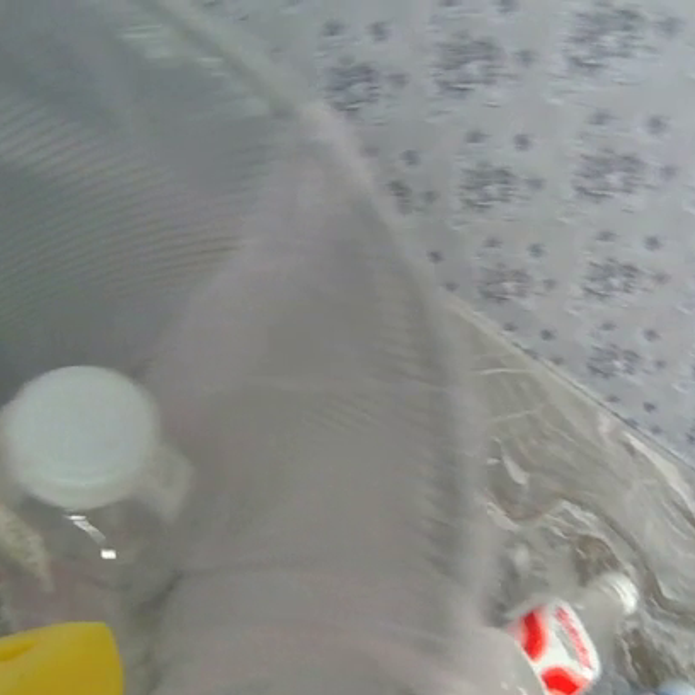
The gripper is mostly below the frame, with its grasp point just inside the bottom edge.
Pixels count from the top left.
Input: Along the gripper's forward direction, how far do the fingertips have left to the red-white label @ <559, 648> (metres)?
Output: 0.227 metres
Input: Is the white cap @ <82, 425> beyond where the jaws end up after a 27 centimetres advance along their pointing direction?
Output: No
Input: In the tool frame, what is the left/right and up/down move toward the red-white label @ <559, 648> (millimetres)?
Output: Right by 66 millimetres, down by 225 millimetres
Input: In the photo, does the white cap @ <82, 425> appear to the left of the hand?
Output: Yes
